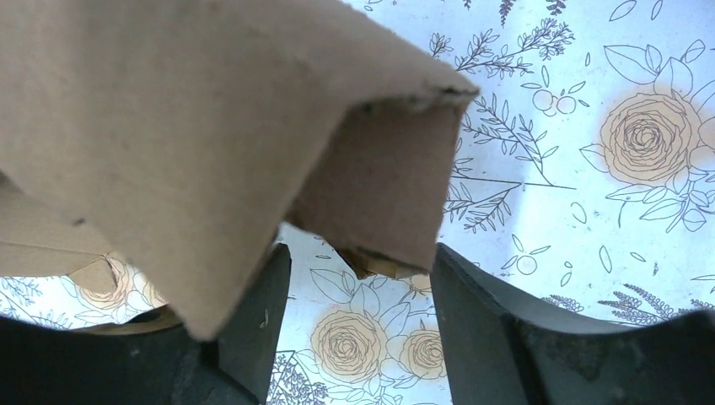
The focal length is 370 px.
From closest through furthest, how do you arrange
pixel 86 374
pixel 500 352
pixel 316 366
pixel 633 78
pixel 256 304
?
pixel 86 374 → pixel 500 352 → pixel 256 304 → pixel 633 78 → pixel 316 366

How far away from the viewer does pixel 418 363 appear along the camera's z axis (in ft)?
0.604

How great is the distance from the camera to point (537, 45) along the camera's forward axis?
16.6 centimetres

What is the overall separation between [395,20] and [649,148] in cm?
13.0

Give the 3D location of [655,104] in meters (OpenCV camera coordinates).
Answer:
(0.131, -0.045, 0.160)

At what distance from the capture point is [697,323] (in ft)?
0.113

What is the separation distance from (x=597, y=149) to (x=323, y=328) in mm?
158

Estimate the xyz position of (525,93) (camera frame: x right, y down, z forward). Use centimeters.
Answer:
(7.6, -5.2, 16.8)

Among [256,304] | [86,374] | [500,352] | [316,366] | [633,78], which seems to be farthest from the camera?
[316,366]

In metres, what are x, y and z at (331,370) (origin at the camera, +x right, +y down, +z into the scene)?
(-0.015, 0.086, 0.191)

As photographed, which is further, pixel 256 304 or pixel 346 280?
pixel 346 280

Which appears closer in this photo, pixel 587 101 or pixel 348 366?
pixel 587 101

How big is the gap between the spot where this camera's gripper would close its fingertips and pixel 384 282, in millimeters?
42

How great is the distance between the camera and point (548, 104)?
0.167 meters

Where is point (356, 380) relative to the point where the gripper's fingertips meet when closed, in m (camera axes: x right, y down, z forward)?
(-0.002, 0.072, 0.040)

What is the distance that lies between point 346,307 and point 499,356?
12.0 centimetres

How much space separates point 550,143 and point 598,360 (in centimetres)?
14.2

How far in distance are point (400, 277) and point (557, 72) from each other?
0.392ft

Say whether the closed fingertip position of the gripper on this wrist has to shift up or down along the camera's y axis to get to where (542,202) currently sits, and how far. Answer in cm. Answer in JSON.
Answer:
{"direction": "up", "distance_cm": 2.0}

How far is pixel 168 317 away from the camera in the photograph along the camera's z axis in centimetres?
7.7

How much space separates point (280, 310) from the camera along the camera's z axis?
5.23 inches

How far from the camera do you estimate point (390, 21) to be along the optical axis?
17.5 centimetres

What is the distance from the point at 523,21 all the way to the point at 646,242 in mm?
116

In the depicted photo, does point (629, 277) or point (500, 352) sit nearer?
point (500, 352)

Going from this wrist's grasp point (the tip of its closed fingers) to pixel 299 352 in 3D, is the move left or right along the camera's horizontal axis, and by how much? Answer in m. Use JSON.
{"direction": "left", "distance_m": 0.032}

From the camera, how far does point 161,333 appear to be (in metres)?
0.059

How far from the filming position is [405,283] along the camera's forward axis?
0.182 meters
